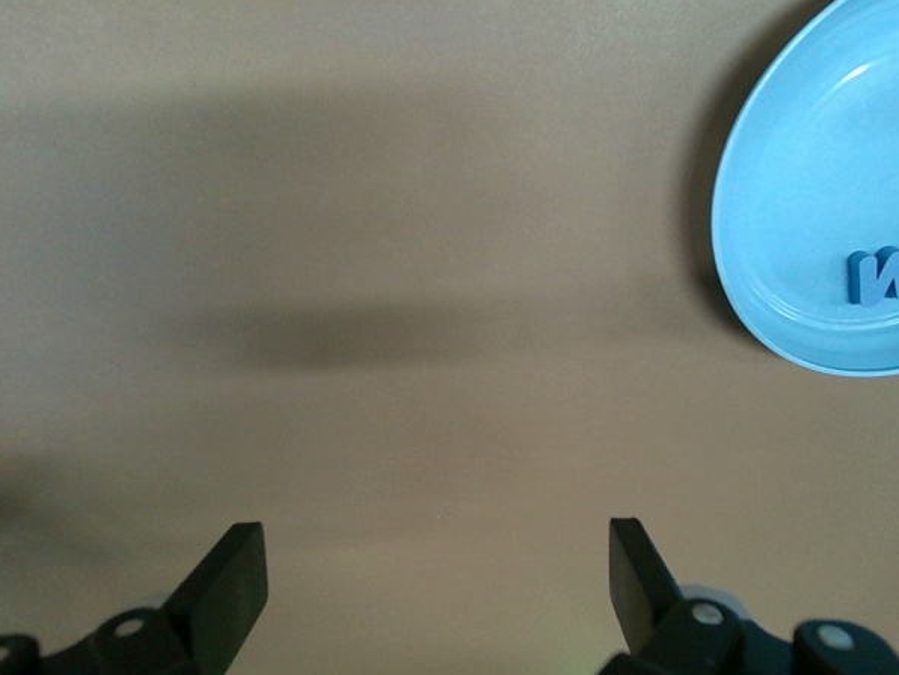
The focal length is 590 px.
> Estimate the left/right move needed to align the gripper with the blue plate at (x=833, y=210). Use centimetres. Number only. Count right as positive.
18.8
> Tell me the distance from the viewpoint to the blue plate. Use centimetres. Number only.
28.6
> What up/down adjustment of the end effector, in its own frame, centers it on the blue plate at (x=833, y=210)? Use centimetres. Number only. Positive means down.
-9.7
